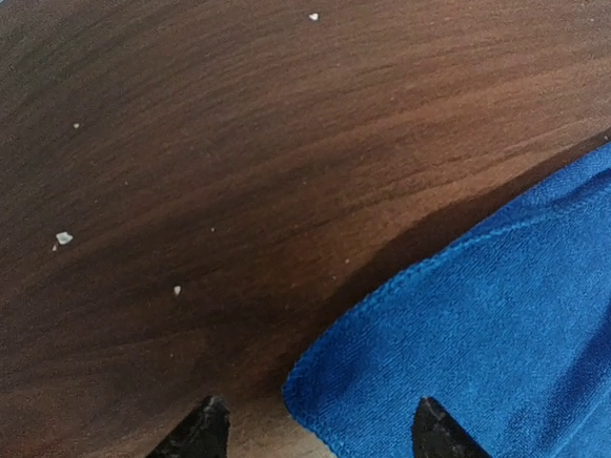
[request] Looking at this photo, what's the depth of the point at (423,147) (cm)? Round it. Say it as you would aloud.
[reply] thirteen centimetres
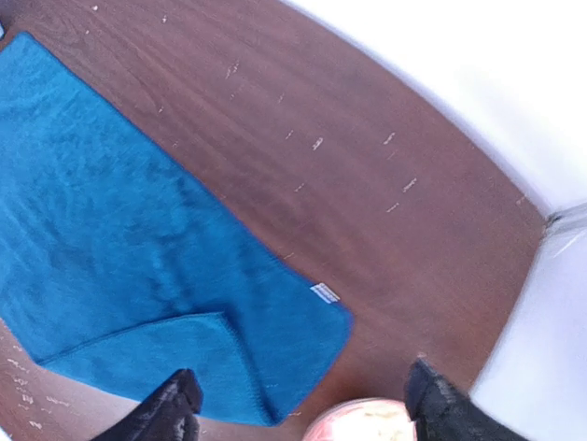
[request] Looking at this photo, what's the depth of the point at (391,397) (cm)? Round it. Say it as you would aloud.
[reply] twenty-nine centimetres
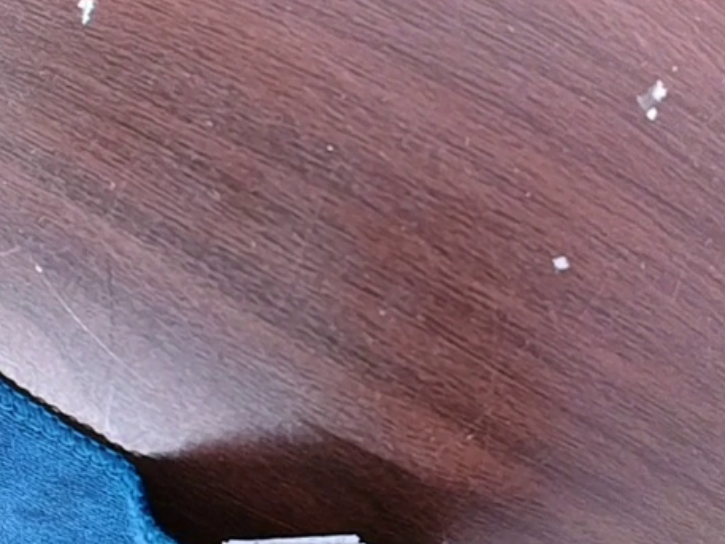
[request] Looking at this photo, what's the depth of the point at (717,272) (cm)? Round it. Say it as you would aloud.
[reply] nine centimetres
